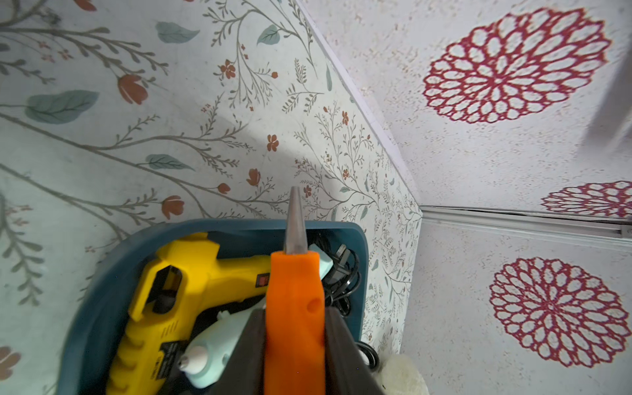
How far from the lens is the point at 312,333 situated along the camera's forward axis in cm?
7.3

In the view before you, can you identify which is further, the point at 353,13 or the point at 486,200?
the point at 486,200

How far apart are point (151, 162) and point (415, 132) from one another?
0.416m

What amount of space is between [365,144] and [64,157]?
12.79 inches

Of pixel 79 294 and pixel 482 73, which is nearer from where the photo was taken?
pixel 79 294

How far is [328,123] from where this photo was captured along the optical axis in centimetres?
27.5

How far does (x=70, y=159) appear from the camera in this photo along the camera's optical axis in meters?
0.118

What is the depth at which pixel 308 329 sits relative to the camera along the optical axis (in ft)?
0.239

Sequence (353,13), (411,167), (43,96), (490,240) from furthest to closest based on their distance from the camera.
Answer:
1. (490,240)
2. (411,167)
3. (353,13)
4. (43,96)

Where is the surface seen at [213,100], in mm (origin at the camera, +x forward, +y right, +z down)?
(171, -67, -69)

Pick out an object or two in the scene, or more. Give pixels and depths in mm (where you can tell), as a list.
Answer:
- orange glue gun [294,307]: 75 mm
- storage box [103,274]

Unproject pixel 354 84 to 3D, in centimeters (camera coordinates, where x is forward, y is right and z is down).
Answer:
(31.4, 7.7, -14.9)

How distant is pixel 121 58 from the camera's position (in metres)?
0.130

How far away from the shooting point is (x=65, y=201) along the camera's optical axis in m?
0.118

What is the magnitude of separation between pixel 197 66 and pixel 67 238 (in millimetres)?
128

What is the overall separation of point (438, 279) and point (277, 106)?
68.9 centimetres

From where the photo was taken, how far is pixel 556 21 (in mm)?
210

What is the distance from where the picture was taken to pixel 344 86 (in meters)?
0.294
